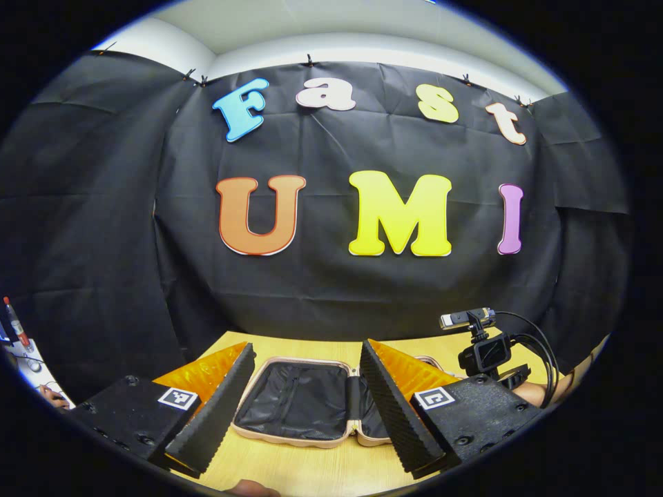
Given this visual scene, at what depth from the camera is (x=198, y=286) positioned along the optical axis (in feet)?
2.154

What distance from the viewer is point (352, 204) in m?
0.643

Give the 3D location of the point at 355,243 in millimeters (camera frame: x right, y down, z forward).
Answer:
(71, -17, 644)

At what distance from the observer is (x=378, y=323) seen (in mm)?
669

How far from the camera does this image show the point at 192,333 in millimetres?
661

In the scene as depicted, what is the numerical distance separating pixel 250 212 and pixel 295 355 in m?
0.519

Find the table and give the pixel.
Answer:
[314, 469]

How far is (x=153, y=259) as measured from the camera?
581 mm

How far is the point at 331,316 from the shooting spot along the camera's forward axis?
0.668m

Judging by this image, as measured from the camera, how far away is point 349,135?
63.4cm

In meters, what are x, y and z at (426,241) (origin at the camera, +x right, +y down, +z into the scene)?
(0.296, -0.026, 0.636)

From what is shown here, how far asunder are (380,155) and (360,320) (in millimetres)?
605

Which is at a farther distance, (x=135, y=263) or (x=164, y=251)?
(x=164, y=251)

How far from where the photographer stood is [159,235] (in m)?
0.606

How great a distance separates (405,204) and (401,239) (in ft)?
0.405

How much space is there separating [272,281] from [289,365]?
30.0cm
